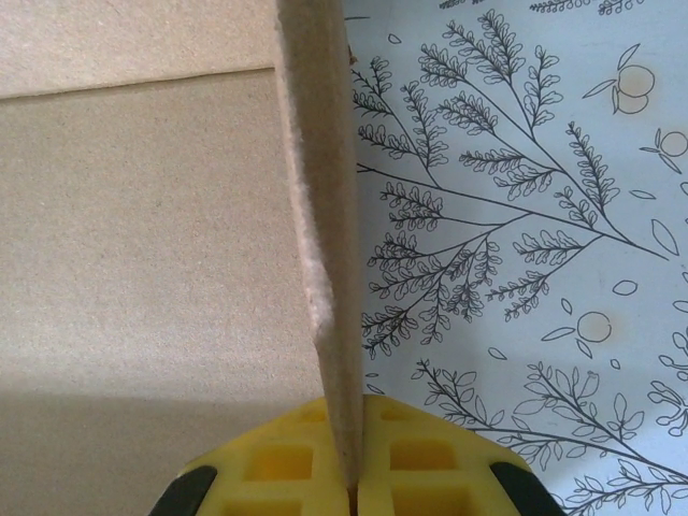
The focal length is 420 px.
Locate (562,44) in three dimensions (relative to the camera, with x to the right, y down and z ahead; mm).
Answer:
(62, -61, 119)

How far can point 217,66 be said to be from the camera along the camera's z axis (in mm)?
124

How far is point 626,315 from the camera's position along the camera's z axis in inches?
4.61

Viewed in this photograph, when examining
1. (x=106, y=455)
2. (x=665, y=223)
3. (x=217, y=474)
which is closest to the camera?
(x=217, y=474)

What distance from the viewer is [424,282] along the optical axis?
12.6 centimetres

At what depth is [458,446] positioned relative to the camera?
0.068m

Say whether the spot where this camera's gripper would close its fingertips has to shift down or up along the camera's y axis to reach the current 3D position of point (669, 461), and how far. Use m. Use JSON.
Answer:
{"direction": "down", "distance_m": 0.021}

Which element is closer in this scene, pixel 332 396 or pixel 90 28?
pixel 332 396

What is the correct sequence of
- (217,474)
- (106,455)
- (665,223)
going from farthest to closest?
(106,455) → (665,223) → (217,474)

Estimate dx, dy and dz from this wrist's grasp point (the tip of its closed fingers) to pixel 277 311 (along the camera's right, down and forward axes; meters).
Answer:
(-0.022, -0.020, 0.031)

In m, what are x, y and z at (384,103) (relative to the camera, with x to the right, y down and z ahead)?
(0.011, -0.047, 0.127)

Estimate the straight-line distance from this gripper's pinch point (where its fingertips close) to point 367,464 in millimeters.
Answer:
30

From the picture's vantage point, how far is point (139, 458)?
13.4cm

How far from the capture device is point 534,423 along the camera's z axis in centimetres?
12.1

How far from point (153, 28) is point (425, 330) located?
11.9cm

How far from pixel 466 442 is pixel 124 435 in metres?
0.116

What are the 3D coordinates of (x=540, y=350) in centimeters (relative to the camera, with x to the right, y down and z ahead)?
(5.6, 2.7, 12.1)

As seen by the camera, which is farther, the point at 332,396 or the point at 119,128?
the point at 119,128

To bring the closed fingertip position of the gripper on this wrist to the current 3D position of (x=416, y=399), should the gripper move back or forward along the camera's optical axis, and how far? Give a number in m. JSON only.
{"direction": "forward", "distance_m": 0.033}

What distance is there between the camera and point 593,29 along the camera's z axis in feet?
0.384

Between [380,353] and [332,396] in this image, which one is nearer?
[332,396]

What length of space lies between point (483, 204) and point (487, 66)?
41 mm

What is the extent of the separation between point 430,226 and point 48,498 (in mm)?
155

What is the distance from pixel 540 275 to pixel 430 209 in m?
0.037

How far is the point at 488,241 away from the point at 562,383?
0.046 meters

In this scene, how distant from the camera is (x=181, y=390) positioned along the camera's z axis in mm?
131

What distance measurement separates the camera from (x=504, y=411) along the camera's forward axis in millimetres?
122
